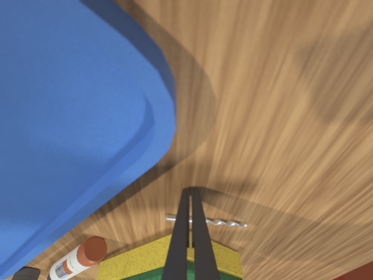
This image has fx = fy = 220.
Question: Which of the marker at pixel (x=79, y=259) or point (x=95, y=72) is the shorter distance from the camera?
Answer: Point (x=95, y=72)

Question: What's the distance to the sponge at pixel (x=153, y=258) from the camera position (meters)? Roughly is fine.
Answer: 0.15 m

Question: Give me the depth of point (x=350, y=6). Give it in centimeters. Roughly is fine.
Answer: 6 cm

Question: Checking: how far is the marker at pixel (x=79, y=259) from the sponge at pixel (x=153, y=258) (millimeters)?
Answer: 51 mm

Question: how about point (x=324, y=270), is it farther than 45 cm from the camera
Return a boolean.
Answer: False

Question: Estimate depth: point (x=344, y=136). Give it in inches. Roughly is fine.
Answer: 4 in

